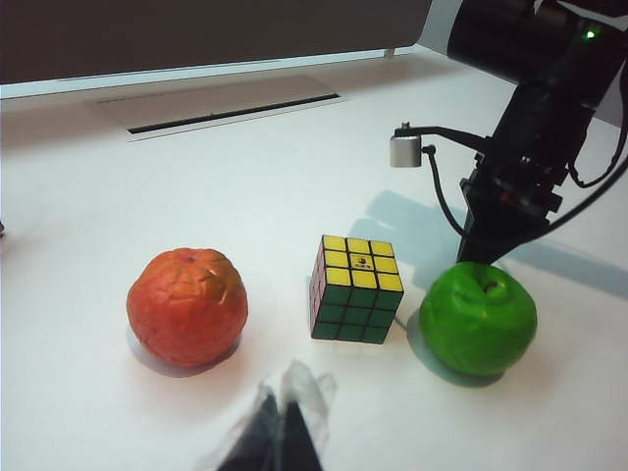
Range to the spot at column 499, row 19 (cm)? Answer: approx. 30.2 cm
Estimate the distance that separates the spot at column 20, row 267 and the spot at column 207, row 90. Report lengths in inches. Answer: approx. 16.4 in
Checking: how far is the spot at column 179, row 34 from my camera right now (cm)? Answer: approx. 63.6 cm
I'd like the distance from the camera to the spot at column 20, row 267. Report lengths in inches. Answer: approx. 13.3 in
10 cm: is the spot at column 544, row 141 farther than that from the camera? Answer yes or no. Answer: yes
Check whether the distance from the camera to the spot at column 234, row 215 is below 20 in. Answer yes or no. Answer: yes
